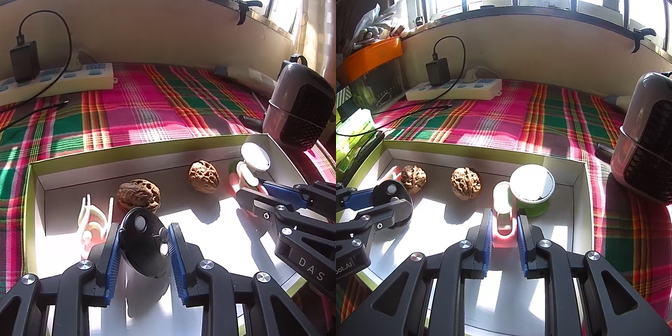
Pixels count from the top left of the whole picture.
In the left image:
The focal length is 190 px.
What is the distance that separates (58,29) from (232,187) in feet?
1.381

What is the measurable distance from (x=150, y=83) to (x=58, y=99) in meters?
0.163

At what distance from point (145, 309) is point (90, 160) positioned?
0.371ft

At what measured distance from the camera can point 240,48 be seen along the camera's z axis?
0.425 m

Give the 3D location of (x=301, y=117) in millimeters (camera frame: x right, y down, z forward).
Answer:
(189, -73, 211)

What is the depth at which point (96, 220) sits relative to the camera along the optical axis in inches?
4.61

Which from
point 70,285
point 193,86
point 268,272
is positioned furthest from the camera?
point 193,86

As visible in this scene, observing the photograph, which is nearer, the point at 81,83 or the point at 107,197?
the point at 107,197

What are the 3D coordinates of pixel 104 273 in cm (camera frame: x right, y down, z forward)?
(-2.5, 4.4, 6.7)

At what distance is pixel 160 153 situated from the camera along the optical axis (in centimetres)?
15.9

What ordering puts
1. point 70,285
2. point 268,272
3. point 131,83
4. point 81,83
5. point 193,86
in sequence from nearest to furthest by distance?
point 70,285 → point 268,272 → point 81,83 → point 131,83 → point 193,86

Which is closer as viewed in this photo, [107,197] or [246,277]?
[246,277]

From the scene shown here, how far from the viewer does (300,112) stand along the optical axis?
20.6cm

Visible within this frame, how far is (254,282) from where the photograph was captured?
0.064 meters

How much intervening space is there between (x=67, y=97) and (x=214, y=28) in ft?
1.265

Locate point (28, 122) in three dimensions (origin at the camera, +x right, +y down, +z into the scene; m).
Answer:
(-0.180, -0.064, 0.194)

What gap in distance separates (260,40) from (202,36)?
201mm

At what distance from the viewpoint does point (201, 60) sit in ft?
1.421

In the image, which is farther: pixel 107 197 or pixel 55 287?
pixel 107 197

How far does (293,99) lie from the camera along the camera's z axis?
198 millimetres

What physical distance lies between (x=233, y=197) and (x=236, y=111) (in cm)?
19.9

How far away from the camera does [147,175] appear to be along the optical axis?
0.550 feet

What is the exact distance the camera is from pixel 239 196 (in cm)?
15.9
